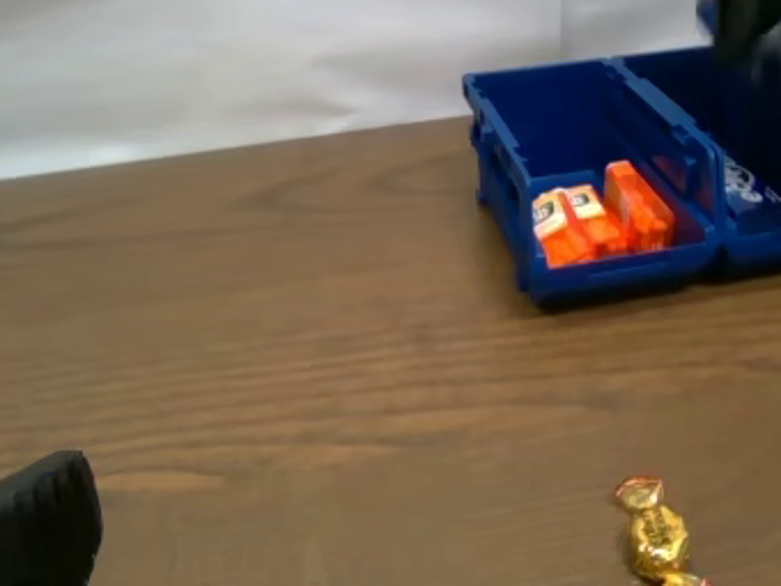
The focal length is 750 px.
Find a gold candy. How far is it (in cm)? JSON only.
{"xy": [658, 545], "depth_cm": 26.3}
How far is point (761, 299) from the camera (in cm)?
39.4
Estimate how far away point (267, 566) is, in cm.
28.1
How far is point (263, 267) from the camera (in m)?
0.456
